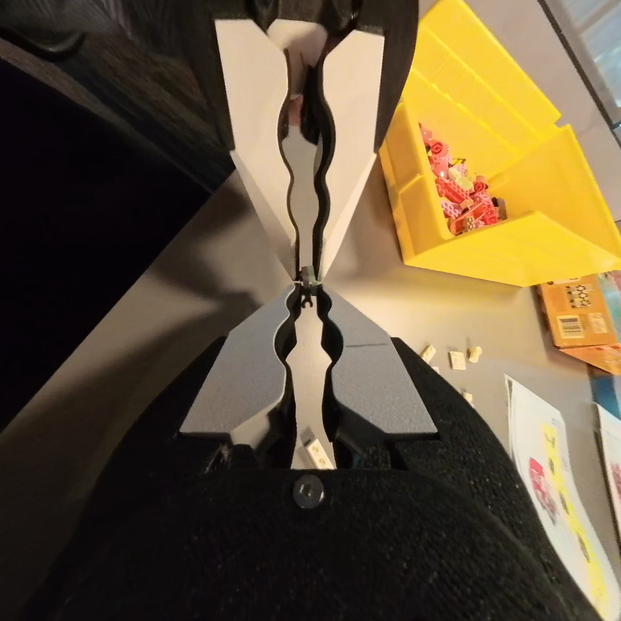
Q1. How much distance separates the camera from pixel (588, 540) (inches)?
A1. 9.9 in.

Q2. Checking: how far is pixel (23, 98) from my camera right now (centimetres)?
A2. 16.6 cm.

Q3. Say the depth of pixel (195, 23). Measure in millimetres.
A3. 92 mm.

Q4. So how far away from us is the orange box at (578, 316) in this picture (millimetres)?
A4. 356 mm.

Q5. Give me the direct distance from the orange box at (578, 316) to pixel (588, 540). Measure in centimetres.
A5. 25.8 cm.

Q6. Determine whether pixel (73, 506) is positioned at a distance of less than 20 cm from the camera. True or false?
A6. True.

